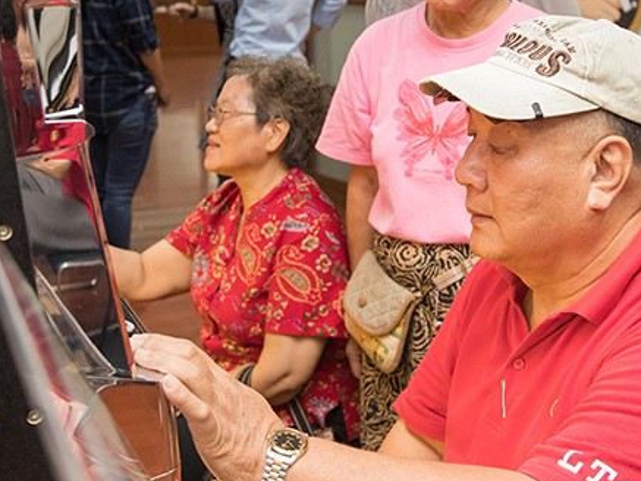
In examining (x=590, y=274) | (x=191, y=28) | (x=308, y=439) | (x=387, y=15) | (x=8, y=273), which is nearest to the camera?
(x=8, y=273)

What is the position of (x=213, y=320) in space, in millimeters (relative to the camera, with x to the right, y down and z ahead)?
(-229, 171, 2404)

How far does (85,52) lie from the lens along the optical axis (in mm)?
4344

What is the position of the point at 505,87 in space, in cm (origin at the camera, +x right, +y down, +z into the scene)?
(21, -17, 128)

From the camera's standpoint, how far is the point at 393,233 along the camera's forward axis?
2184 millimetres

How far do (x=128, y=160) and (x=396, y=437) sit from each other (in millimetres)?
3116

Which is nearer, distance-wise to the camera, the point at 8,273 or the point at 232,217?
the point at 8,273

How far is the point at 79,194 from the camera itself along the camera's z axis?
0.95 metres

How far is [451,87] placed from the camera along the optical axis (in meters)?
1.34

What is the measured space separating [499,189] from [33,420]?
698 mm

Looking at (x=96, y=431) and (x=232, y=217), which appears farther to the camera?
(x=232, y=217)

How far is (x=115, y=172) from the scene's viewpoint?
4.57 metres

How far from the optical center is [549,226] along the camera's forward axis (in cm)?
130

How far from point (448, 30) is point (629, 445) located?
4.21ft

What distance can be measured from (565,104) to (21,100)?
65 centimetres

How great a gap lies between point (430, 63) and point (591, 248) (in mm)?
952

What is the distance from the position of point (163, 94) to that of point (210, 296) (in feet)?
8.42

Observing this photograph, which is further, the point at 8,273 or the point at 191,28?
the point at 191,28

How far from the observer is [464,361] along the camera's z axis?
151 cm

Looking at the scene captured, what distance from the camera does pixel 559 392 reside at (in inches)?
49.9

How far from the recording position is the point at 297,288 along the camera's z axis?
2.27m

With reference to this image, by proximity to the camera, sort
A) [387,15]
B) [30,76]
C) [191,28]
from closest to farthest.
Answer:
[30,76] → [387,15] → [191,28]

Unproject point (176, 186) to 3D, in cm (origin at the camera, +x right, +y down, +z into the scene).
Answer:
(-93, -35, 722)
